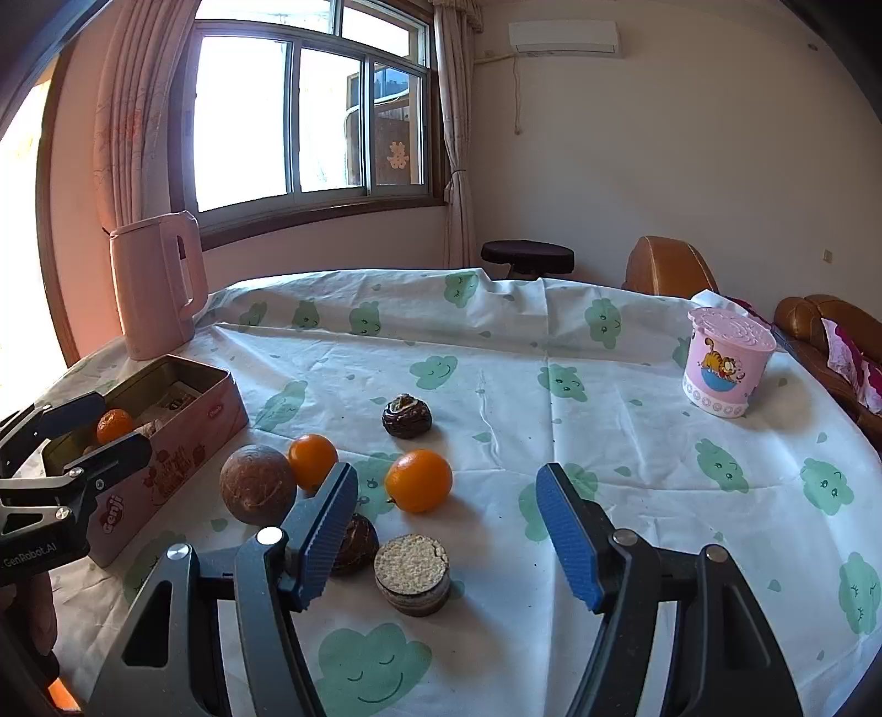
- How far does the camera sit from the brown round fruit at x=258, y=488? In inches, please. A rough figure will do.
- Roughly 6in.
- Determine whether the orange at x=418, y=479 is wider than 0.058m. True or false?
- False.
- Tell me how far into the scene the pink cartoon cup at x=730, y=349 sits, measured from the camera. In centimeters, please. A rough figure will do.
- Roughly 22cm.
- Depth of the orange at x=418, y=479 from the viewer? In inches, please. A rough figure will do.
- Roughly 7in.
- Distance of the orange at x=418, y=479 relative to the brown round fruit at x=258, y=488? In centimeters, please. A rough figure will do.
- Roughly 9cm.
